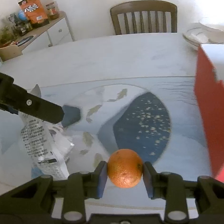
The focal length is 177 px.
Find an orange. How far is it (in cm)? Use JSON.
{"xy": [125, 168], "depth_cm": 12.6}
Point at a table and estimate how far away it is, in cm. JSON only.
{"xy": [105, 62], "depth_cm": 48.4}
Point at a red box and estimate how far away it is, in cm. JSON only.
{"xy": [219, 128], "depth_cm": 20.2}
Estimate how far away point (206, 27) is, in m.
0.380
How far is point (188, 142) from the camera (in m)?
0.272
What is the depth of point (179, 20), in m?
1.051
